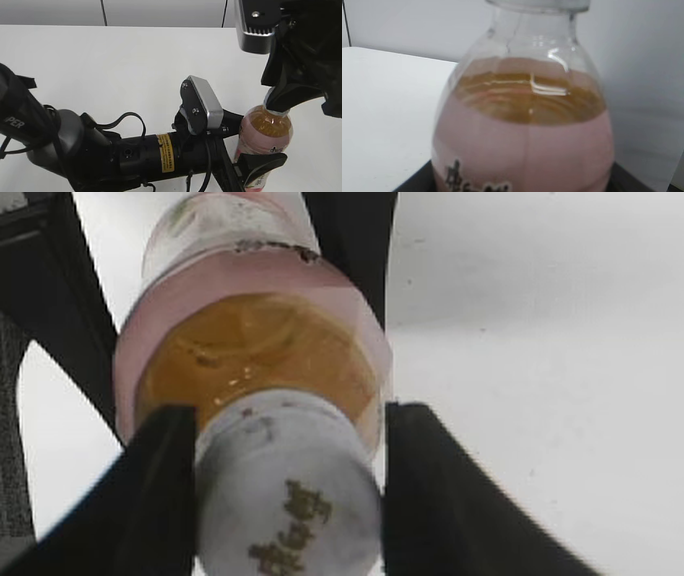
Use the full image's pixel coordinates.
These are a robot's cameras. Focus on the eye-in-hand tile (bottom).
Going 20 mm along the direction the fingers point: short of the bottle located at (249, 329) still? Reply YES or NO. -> YES
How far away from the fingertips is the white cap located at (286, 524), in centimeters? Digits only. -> 0.9
